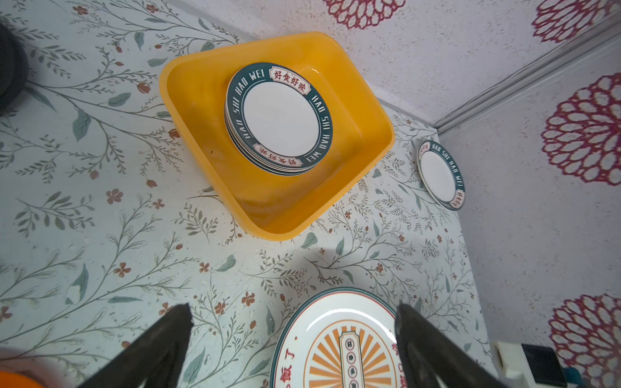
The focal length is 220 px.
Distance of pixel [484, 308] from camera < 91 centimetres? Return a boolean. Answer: true
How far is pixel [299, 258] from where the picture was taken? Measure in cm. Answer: I'd estimate 33.1 centimetres.
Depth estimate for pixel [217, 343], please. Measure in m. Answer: The depth is 0.254 metres.
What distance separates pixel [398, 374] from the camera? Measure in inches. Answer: Approximately 10.1 inches.
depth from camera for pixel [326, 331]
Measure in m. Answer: Its depth is about 0.260 metres.
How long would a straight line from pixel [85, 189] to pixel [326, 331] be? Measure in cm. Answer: Roughly 31.7 centimetres in a straight line.
